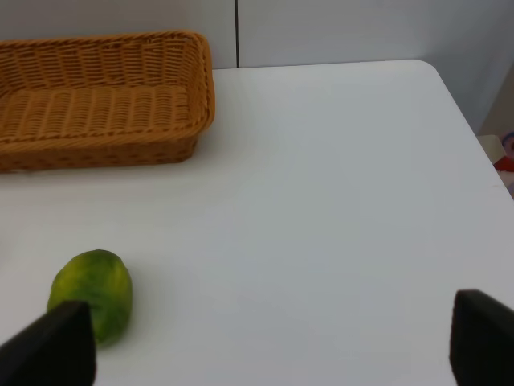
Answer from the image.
In the photo, the green fruit located at (95, 277) is found to the left of the gripper.
Projected onto the approach axis, the distance from the fingertips to the green fruit located at (95, 277) comes to 22.5 centimeters.
